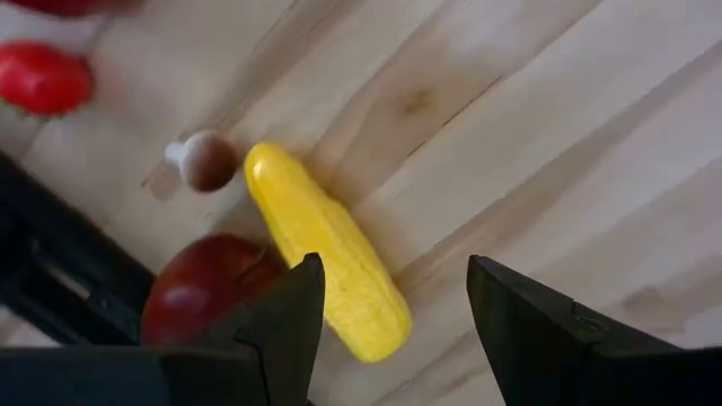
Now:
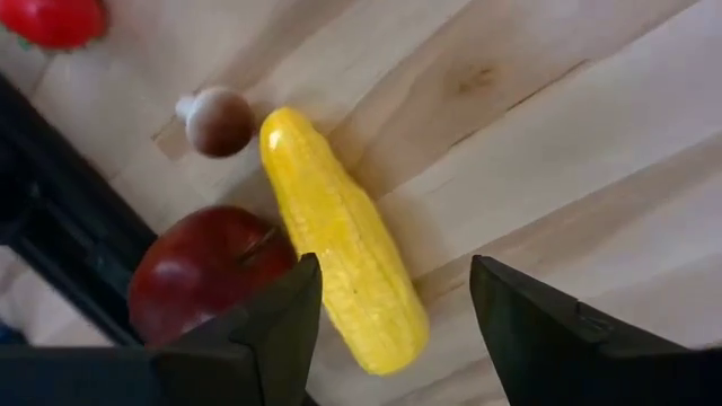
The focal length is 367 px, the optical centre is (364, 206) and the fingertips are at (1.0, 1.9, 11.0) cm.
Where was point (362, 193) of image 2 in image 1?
[339, 206]
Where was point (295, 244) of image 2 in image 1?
[285, 256]
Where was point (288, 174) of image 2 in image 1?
[273, 197]
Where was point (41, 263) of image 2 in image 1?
[39, 316]
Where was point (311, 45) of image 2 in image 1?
[279, 88]
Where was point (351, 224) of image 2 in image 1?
[333, 232]
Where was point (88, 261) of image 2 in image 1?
[91, 305]
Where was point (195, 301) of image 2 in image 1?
[205, 319]
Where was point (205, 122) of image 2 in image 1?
[197, 162]
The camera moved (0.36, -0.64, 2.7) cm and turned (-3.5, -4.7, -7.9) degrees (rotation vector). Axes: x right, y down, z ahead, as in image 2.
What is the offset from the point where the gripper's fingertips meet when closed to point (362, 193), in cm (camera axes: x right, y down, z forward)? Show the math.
Same point in image 1: (339, 206)
Lens distortion: small
Without the rotation = (339, 206) rotated by (3.5, 4.7, 7.9) degrees = (371, 182)
Disparity in y = 182 - 193 = -11 px
Pixels from centre = 182 - 206 = -24 px
Depth = (focal length · move down - pixels from centre · move ahead) / disparity = (367 · (-0.64) - (-24) · 2.7) / (-11) = (-234.88 - (-64.8)) / (-11) = -170.08 / (-11) = 15.5 cm
Right of the camera = (x - centre x) · depth / focal length = (362 - 364) · 15.5 / 367 = -0.1 cm
Down from the camera = (y - centre y) · depth / focal length = (193 - 206) · 15.5 / 367 = -0.5 cm
Offset = (right, down, depth) - fingertips = (-0.1, -0.5, 15.5) - (1.0, 1.9, 11.0) = (-1.1, -2.4, 4.5) cm
Would the fingertips close on that exact spot? no
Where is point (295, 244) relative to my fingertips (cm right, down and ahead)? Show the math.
Same point in image 1: (285, 256)
Lens distortion: small
Without the rotation = (285, 256) rotated by (3.5, 4.7, 7.9) degrees = (312, 224)
Disparity in y = 224 - 244 = -20 px
Pixels from centre = 224 - 206 = 18 px
Depth = (focal length · move down - pixels from centre · move ahead) / disparity = (367 · (-0.64) - 18 · 2.7) / (-20) = (-234.88 - 48.6) / (-20) = -283.48 / (-20) = 14.2 cm
Right of the camera = (x - centre x) · depth / focal length = (295 - 364) · 14.2 / 367 = -2.7 cm
Down from the camera = (y - centre y) · depth / focal length = (244 - 206) · 14.2 / 367 = 1.5 cm
Offset = (right, down, depth) - fingertips = (-2.7, 1.5, 14.2) - (1.0, 1.9, 11.0) = (-3.7, -0.4, 3.2) cm
Would the fingertips close on that exact spot? no
